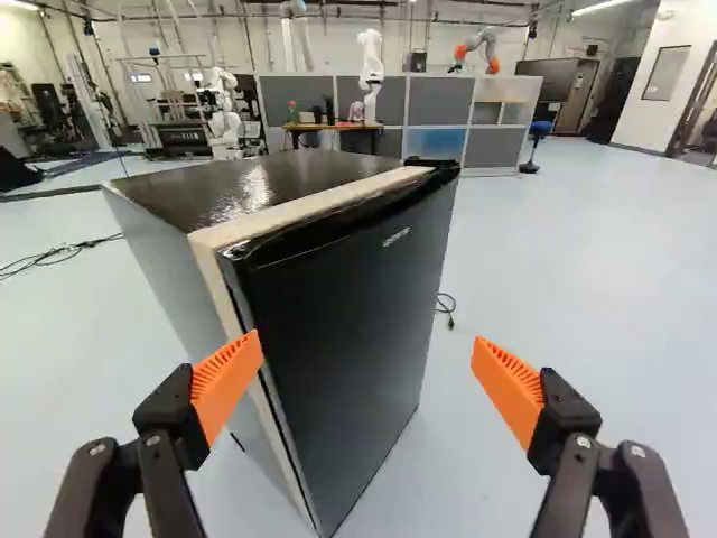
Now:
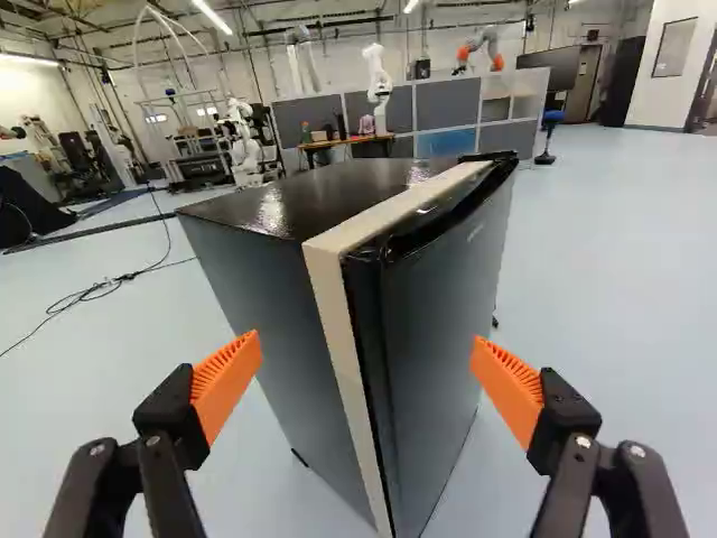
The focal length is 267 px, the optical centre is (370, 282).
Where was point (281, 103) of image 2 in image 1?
[269, 78]
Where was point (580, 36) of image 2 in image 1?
[580, 49]
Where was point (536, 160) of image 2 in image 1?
[520, 168]
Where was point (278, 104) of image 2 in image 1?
[265, 79]
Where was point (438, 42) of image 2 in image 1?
[441, 35]
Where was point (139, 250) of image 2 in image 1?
[104, 217]
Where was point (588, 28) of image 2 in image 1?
[588, 42]
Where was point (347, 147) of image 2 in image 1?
[335, 133]
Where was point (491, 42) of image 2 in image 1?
[489, 43]
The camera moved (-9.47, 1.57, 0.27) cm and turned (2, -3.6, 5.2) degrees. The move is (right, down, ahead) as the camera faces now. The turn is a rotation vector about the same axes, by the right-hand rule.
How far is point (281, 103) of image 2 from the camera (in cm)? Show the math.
Match in image 1: (269, 78)
Lens distortion: small
Without the rotation = (269, 78) rotated by (-2, 3.6, -5.2) degrees = (273, 105)
Parallax in x = 273 − 281 = -8 px, too small to triangulate
Depth ≈ 287.8 cm
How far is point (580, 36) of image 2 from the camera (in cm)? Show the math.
Match in image 1: (580, 49)
Lens distortion: too large to triangulate
Depth ≈ 646.7 cm
